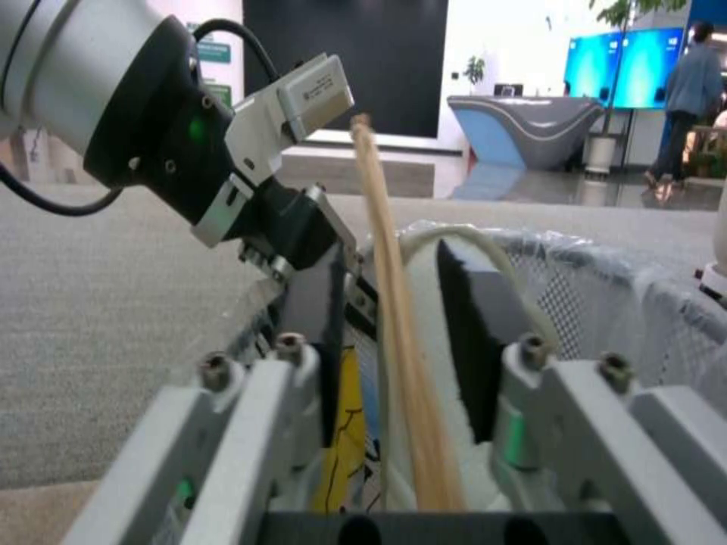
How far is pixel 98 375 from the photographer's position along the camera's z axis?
752 mm

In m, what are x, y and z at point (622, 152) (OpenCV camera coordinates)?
(3.266, -1.115, 4.619)

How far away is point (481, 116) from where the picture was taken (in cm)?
469.2

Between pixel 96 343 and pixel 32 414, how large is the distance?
20.4 centimetres

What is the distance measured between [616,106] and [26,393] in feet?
18.741

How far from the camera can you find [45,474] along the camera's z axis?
21.90 inches

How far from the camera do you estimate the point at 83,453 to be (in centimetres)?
58.8

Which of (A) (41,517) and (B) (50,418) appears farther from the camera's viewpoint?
(B) (50,418)

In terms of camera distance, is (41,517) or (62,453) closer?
(41,517)

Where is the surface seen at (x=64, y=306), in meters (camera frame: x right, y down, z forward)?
(-0.787, 0.070, 0.973)

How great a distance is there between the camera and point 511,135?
460.1 centimetres

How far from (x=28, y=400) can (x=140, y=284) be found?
0.465 metres

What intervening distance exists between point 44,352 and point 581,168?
532.0 centimetres

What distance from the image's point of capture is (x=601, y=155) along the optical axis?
14.950 ft

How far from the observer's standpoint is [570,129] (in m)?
4.483

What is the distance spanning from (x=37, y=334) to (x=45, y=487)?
1.558 feet

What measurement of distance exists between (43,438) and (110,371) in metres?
0.163

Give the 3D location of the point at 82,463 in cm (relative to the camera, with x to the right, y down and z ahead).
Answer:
(-43.5, 22.5, 57.2)

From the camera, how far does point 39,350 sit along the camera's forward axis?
807 millimetres

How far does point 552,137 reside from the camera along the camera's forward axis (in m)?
4.517
